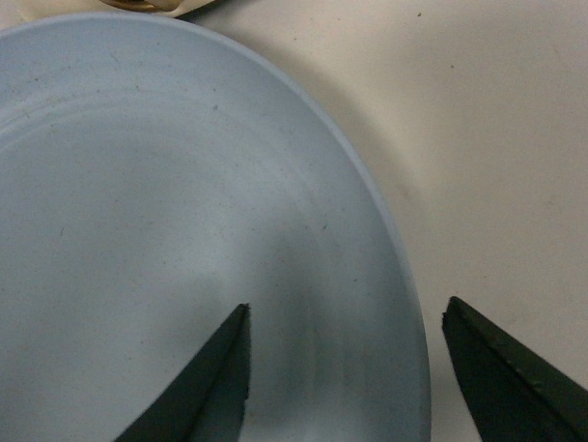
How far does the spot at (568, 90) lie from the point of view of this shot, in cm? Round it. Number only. 13
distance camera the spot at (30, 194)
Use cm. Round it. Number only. 14
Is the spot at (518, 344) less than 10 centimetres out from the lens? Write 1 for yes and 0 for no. 1
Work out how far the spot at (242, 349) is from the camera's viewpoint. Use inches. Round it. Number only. 4
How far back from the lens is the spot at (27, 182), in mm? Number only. 145
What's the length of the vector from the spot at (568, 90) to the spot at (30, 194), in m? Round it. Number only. 0.20
